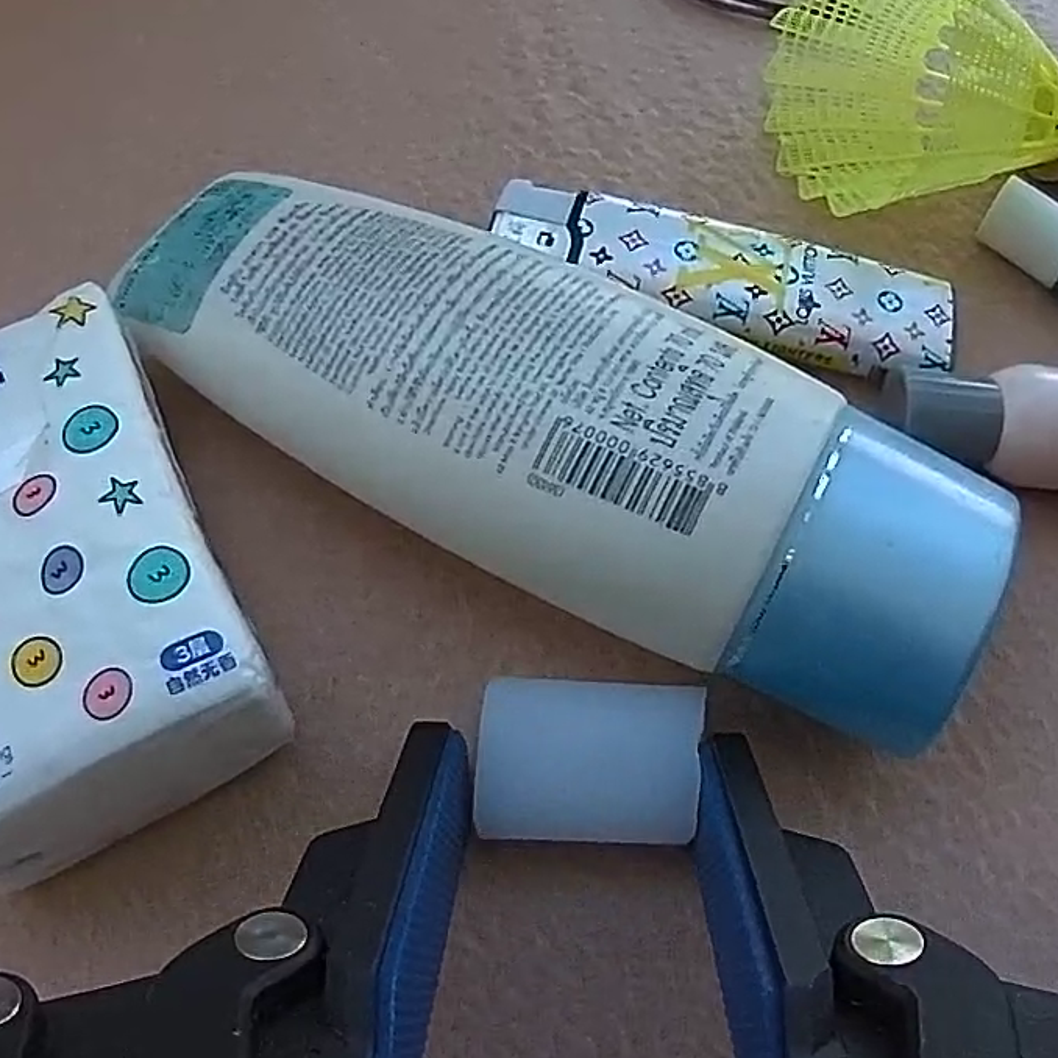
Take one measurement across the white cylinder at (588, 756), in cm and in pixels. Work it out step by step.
Real size ≈ 2.1 cm
Edges: (584, 842), (592, 683)
Apparent size = √((592 - 584)² + (842 - 683)²) = 159 px
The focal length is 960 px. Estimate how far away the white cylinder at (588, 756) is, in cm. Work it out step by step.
Depth = focal length × real size / apparent size = 960 × 2.1 / 159 = 12.7 cm
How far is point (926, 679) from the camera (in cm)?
11.1
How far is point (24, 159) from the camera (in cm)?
17.9
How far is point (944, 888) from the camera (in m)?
0.12
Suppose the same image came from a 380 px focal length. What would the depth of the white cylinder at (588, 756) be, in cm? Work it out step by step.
Depth = focal length × real size / apparent size = 380 × 2.1 / 159 = 5.0 cm
